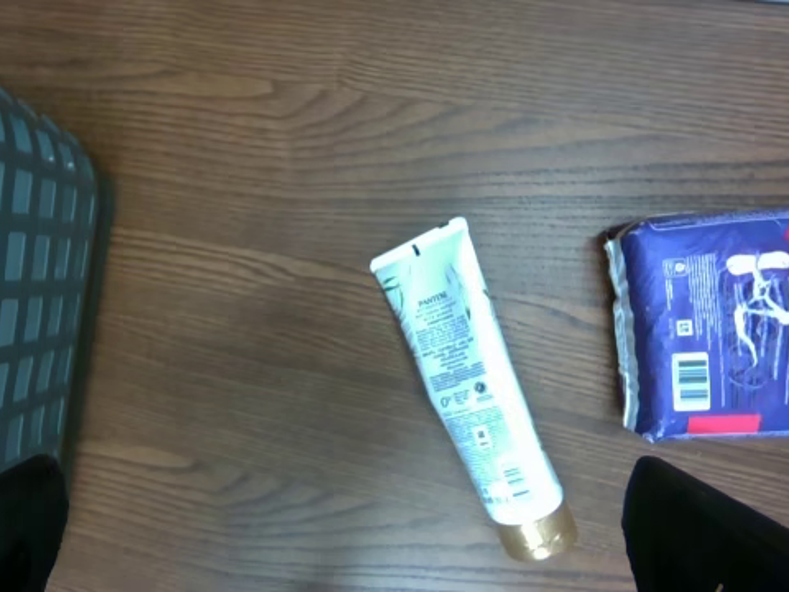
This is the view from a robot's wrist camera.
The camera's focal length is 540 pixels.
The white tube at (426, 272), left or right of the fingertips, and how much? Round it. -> right: 2 in
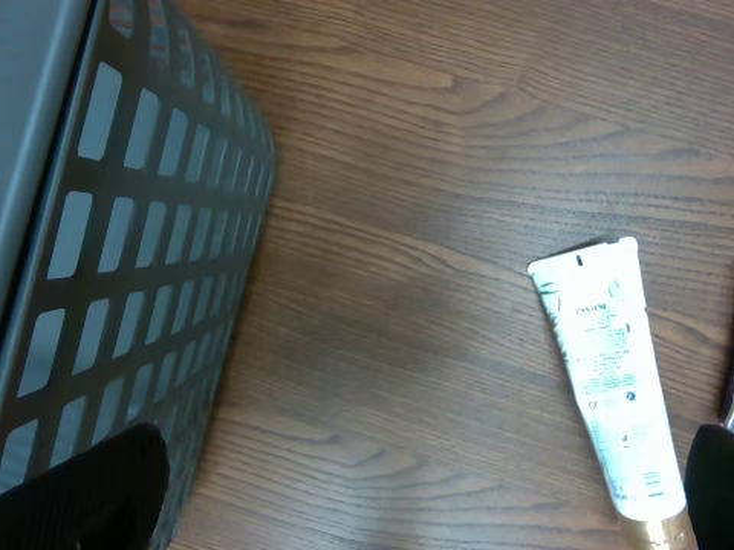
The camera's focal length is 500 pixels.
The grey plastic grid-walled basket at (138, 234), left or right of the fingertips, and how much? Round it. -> left: 4 in
